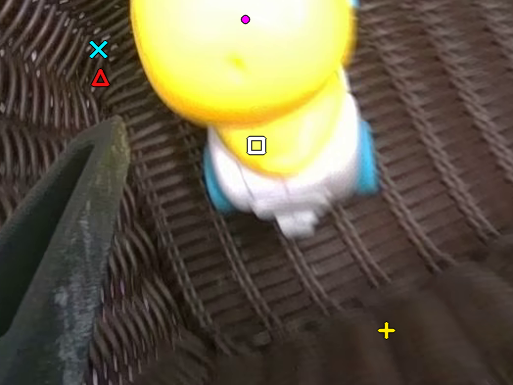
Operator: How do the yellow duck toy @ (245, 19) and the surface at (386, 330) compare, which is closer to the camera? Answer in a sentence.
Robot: It looks like the yellow duck toy @ (245, 19) is nearer.
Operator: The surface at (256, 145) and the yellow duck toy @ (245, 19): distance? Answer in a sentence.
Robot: My estimate is 0.051 metres.
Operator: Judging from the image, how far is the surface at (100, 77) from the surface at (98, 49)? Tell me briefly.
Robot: About 0.011 metres apart.
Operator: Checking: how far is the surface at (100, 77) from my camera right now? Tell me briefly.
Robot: 0.254 metres.
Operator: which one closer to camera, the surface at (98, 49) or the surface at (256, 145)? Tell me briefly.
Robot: The surface at (256, 145).
